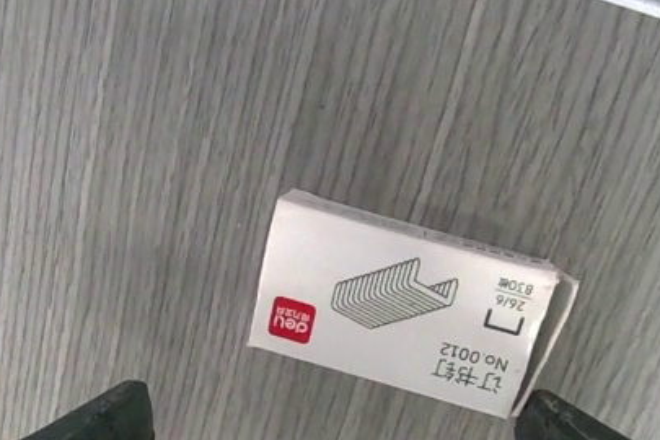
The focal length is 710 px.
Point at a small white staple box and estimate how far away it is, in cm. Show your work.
Pixel: (414, 308)
Endpoints: (263, 265), (551, 346)
Span in the image = sqrt((551 - 263)^2 + (346 - 265)^2) = 299 px
True span: about 5.7 cm
Distance from the camera = focal length * true span / span in the image = 710 * 5.7 / 299 = 13.5 cm
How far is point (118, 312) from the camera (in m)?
0.161
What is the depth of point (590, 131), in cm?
13.4
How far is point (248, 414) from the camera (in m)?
0.165
